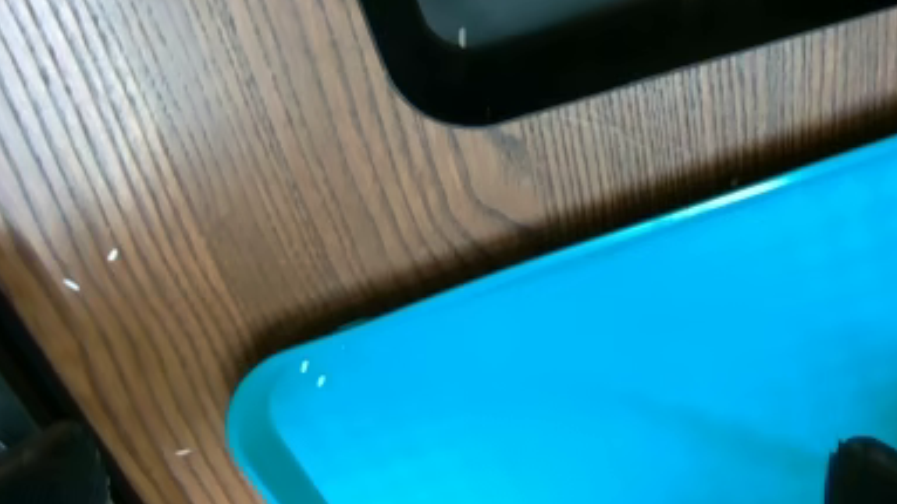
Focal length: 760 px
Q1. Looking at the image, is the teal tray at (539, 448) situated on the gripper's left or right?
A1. right

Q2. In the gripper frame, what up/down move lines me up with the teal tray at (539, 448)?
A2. down: 172 millimetres

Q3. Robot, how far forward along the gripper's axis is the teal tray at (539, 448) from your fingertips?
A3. 178 millimetres

